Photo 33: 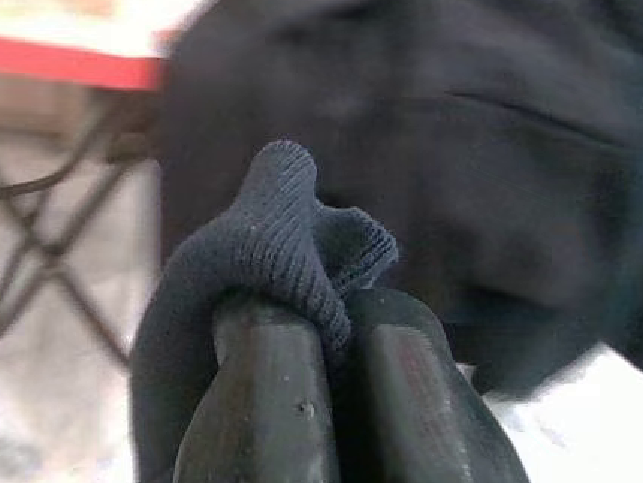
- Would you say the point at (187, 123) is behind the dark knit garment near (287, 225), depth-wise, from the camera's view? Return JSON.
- {"value": true}
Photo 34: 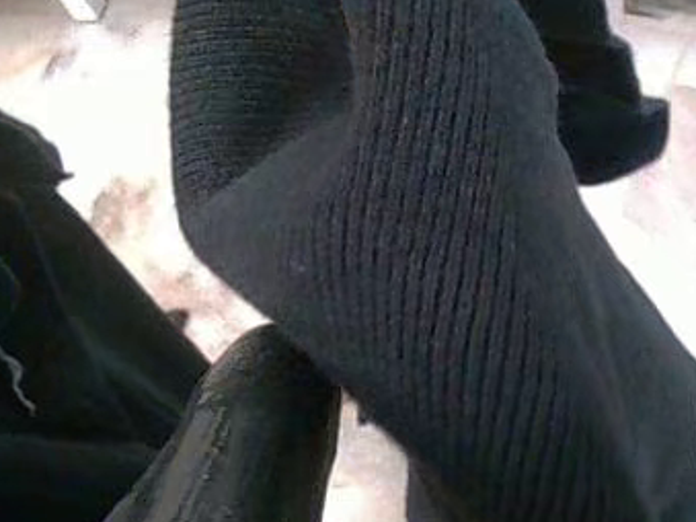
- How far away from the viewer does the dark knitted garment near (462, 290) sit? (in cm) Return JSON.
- {"value_cm": 7}
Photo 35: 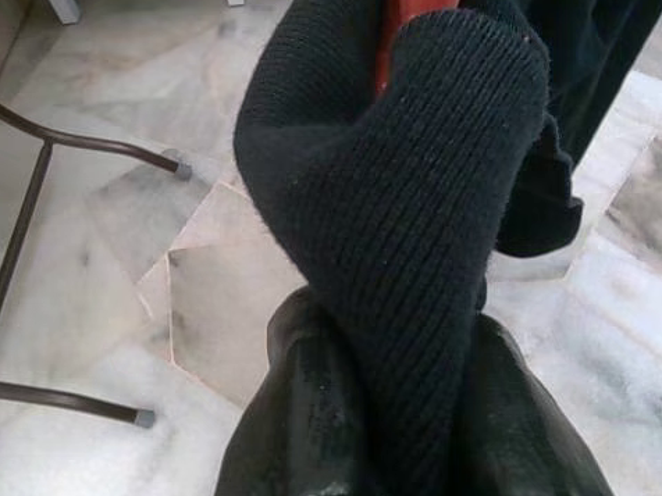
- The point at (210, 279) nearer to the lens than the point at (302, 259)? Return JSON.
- {"value": false}
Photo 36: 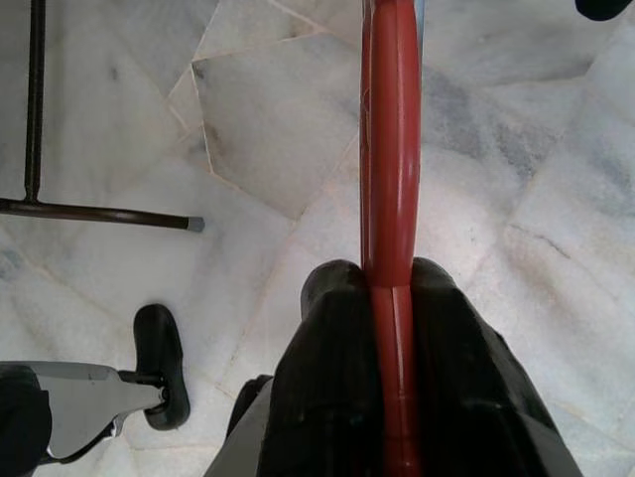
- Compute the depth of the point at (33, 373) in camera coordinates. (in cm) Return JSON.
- {"value_cm": 35}
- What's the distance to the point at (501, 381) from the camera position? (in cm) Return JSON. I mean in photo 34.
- {"value_cm": 7}
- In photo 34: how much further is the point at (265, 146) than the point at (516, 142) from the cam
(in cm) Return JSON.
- {"value_cm": 2}
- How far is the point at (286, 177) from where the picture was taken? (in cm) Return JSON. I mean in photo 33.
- {"value_cm": 10}
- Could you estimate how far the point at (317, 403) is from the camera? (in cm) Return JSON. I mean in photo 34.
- {"value_cm": 8}
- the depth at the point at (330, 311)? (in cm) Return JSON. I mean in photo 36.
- {"value_cm": 7}
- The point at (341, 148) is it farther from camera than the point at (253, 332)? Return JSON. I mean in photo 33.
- {"value": true}
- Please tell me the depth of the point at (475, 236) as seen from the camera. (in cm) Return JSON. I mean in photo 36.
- {"value_cm": 62}
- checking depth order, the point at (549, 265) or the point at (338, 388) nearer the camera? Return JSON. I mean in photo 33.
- {"value": "point at (338, 388)"}
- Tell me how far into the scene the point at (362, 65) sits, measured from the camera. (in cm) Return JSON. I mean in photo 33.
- {"value_cm": 26}
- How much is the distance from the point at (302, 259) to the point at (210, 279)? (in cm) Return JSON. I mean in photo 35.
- {"value_cm": 87}
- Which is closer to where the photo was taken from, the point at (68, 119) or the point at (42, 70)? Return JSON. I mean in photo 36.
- {"value": "point at (42, 70)"}
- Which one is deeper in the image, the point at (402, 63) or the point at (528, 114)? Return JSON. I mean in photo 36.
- {"value": "point at (528, 114)"}
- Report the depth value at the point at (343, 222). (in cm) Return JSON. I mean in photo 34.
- {"value_cm": 7}
